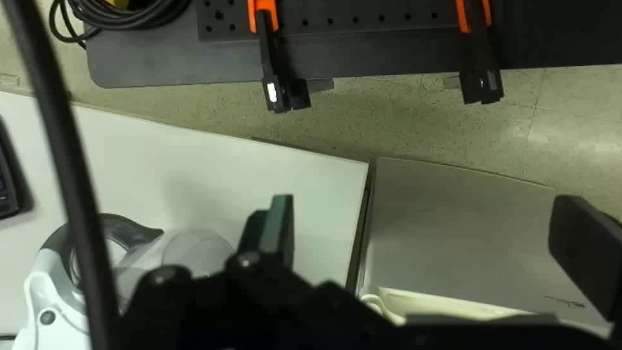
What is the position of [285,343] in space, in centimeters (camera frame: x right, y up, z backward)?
(-0.5, -3.5, -9.9)

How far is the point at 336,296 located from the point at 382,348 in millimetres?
18

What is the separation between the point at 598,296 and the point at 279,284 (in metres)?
0.093

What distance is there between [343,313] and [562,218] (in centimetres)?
9.9

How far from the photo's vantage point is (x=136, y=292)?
0.105 meters

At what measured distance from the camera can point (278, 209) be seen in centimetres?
14.7

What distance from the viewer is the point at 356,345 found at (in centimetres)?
8.2

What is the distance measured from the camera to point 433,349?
3.10 inches

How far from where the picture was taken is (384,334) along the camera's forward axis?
8.4 centimetres

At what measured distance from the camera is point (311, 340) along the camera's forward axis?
90 mm

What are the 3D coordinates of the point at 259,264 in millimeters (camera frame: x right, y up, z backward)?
(-12, -21, -114)

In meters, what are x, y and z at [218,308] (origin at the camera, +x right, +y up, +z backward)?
(-0.022, -0.031, -0.112)

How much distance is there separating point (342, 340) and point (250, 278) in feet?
0.110

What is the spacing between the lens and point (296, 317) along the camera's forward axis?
0.091 m

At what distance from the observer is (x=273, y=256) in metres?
0.120

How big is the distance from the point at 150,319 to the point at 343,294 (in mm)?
39

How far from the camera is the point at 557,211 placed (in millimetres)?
154

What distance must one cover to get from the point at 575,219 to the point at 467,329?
2.83 inches
